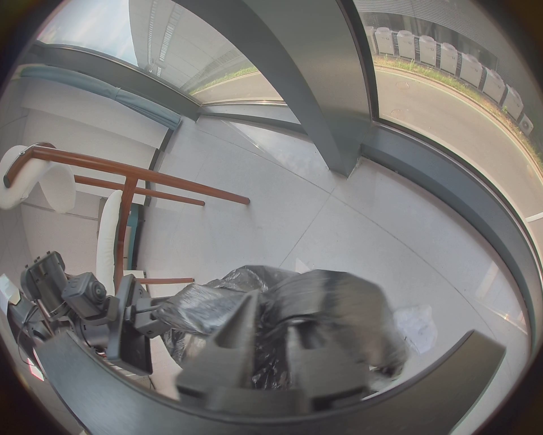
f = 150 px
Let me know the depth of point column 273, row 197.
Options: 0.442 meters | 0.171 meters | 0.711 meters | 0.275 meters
0.442 meters
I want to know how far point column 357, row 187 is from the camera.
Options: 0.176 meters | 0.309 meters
0.309 meters
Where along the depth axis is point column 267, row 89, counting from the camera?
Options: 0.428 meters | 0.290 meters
0.428 meters
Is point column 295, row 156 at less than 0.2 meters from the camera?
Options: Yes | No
No
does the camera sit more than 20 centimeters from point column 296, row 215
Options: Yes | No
Yes
